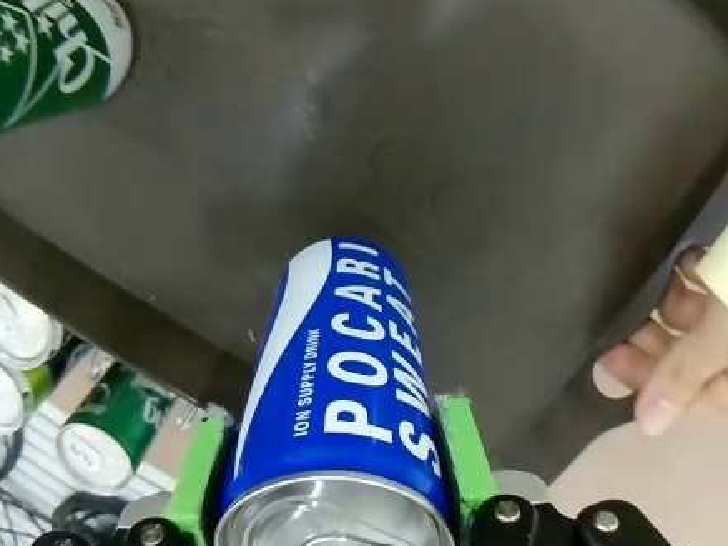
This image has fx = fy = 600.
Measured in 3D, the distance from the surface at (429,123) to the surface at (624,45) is 8.9 centimetres.
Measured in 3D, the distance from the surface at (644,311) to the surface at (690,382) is 4.9 centimetres.
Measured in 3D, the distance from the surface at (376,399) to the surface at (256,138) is 15.3 centimetres.
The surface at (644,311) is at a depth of 26.5 centimetres.
